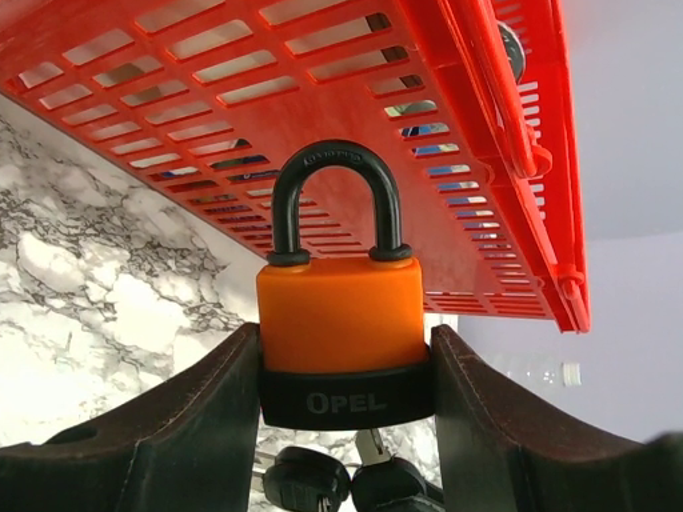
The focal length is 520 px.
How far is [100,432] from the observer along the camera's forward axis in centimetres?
7.8

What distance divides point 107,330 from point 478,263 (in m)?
0.237

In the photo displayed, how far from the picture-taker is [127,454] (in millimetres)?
64

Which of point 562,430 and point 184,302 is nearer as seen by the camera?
point 562,430

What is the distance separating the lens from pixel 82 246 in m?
0.301

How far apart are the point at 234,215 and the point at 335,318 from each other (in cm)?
24.2

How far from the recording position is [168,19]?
0.194 meters

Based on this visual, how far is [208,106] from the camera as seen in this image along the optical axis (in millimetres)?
239

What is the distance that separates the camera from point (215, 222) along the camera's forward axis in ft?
1.229

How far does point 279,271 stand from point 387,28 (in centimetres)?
9.6

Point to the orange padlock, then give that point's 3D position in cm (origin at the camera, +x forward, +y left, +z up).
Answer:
[342, 320], at (12.6, 0.0, -1.6)

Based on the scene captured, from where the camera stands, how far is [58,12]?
0.203m

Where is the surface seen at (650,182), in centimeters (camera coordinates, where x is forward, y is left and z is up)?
(72.7, -44.5, 10.7)

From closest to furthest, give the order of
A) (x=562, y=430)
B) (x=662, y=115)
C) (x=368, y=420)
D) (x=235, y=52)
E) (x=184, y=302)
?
(x=562, y=430), (x=368, y=420), (x=235, y=52), (x=184, y=302), (x=662, y=115)

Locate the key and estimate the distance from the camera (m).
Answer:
(390, 486), 0.150 m

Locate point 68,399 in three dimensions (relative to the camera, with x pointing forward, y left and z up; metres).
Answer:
(0.283, 0.145, -0.077)

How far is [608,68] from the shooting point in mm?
553

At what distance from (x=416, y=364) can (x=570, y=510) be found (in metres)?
0.082

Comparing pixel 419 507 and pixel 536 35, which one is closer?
pixel 419 507
